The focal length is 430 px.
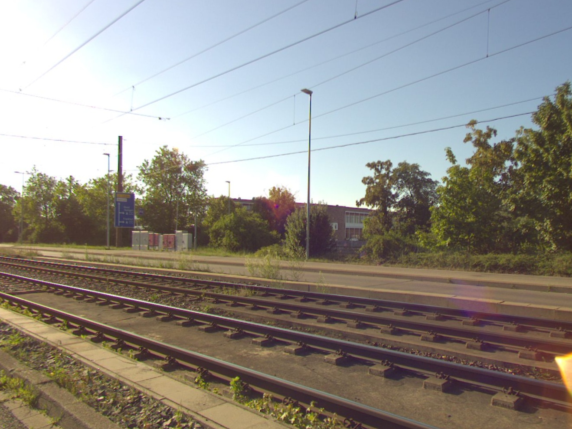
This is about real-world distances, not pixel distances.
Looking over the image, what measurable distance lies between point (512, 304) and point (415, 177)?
35.5m

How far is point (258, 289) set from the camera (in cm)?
1255

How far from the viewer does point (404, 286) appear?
528 inches

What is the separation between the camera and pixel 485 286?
12.8m

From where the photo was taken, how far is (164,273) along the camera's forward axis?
17.1 meters

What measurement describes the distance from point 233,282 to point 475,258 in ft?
30.1

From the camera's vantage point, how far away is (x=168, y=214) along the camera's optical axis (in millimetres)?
59787

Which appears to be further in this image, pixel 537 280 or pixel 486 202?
pixel 486 202

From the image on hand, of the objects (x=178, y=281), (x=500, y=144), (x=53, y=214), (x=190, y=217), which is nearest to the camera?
(x=178, y=281)

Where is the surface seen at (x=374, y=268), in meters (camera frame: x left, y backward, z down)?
(-3.87, -18.60, 2.31)

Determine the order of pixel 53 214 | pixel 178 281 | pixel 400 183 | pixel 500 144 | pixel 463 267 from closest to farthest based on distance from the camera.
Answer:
pixel 178 281
pixel 463 267
pixel 500 144
pixel 400 183
pixel 53 214

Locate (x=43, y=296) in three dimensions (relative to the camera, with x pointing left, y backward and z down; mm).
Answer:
(6357, -11862, 2113)

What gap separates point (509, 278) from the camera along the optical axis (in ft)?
45.1

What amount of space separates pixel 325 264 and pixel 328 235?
268 centimetres

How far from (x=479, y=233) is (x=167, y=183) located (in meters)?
49.4

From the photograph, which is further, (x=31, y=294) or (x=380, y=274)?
(x=380, y=274)

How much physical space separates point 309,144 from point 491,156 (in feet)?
39.5

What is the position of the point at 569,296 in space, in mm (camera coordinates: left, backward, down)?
(-7455, -10808, 2092)

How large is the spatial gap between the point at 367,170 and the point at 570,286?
3323 cm

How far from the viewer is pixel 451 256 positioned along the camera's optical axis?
16944mm

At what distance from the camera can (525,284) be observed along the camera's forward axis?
12.2m

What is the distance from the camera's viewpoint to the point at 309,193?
22.4 m
